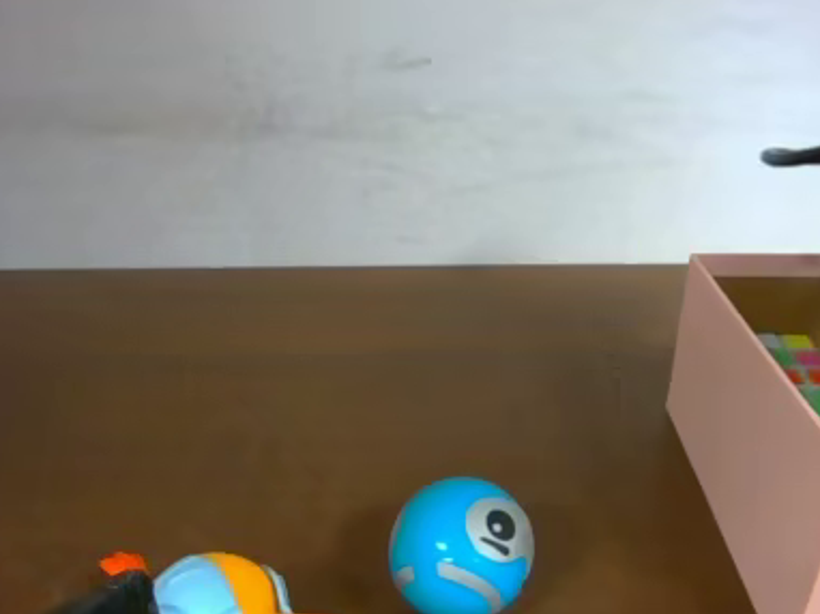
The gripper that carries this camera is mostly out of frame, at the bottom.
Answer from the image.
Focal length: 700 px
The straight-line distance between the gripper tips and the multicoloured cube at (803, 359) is 320mm.
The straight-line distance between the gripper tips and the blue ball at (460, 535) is 169mm.
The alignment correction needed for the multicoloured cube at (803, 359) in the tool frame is 160mm to the right and 91mm down.
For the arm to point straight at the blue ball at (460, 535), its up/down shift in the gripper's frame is 102mm down.
